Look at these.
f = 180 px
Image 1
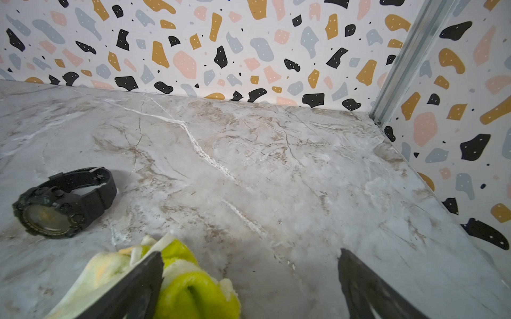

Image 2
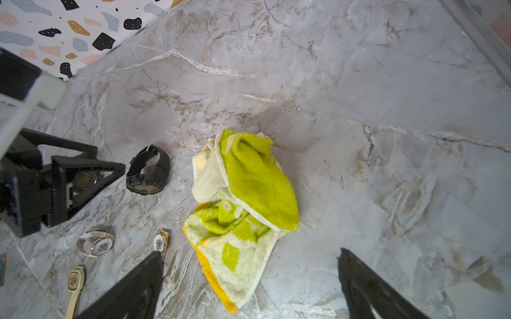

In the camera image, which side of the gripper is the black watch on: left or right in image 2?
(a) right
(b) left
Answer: b
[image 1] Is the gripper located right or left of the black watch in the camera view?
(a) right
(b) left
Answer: a
